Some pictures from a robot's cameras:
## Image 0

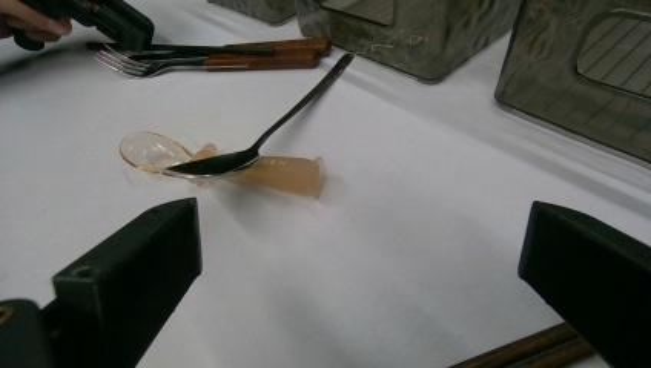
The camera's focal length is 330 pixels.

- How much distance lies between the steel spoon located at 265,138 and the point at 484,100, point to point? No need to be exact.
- 14 cm.
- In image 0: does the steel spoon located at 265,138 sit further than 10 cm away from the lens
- Yes.
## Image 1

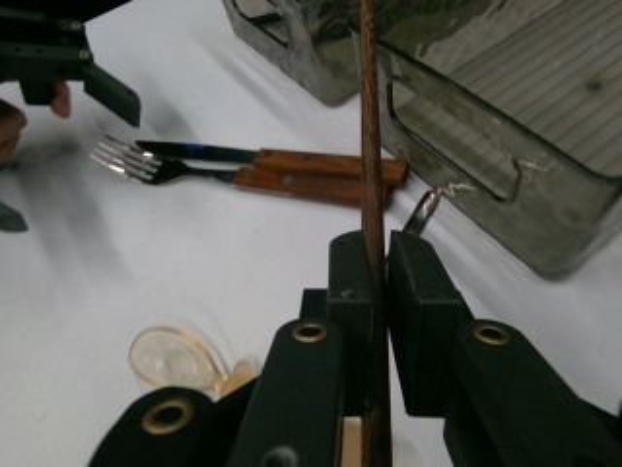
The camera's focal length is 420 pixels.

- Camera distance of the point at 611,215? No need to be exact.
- 15 cm.
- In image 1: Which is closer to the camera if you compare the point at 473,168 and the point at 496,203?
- The point at 496,203.
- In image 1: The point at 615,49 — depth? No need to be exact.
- 27 cm.
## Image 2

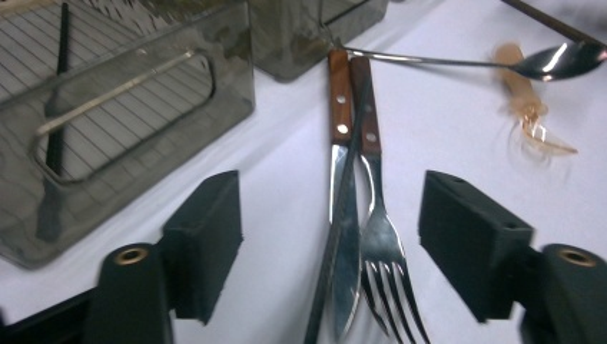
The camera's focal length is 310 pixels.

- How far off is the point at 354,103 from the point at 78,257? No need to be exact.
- 18 cm.
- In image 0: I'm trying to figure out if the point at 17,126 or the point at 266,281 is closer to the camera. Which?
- The point at 266,281.
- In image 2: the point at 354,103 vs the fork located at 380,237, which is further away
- The point at 354,103.
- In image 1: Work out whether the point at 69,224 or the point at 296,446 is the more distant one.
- The point at 69,224.
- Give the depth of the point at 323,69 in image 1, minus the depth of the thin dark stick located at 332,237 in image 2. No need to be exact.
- 11 cm.
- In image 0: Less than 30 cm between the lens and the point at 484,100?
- Yes.
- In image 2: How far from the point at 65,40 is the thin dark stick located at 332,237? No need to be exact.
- 26 cm.
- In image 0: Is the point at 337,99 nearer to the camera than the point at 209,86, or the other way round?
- The point at 337,99.
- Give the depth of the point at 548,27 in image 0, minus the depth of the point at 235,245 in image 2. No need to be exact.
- 6 cm.
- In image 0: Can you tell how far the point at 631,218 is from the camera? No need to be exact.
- 14 cm.
